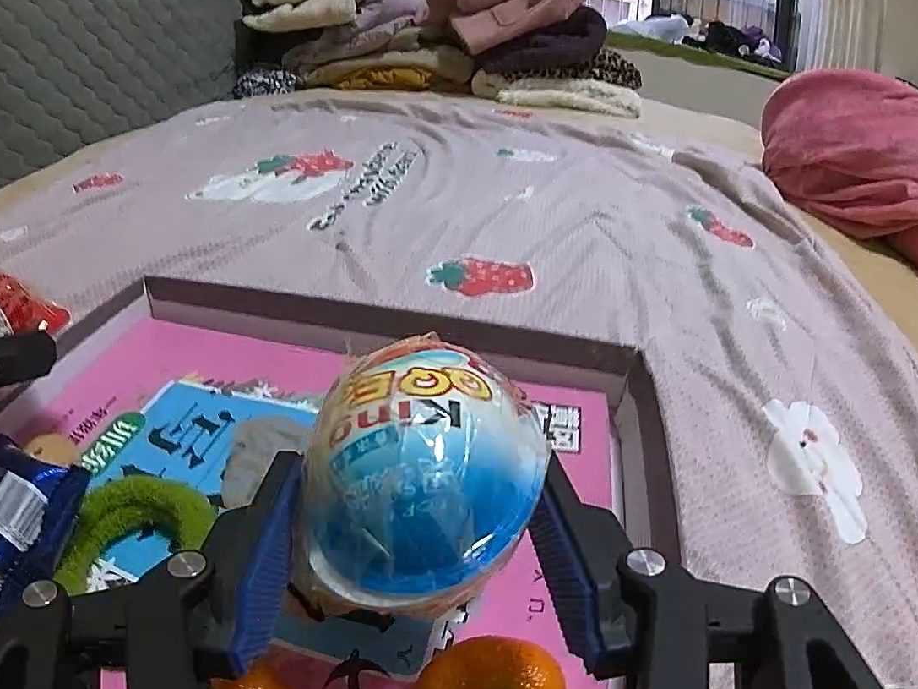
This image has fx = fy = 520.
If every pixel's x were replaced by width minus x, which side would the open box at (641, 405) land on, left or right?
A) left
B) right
A
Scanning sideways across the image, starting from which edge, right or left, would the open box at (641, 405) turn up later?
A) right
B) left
B
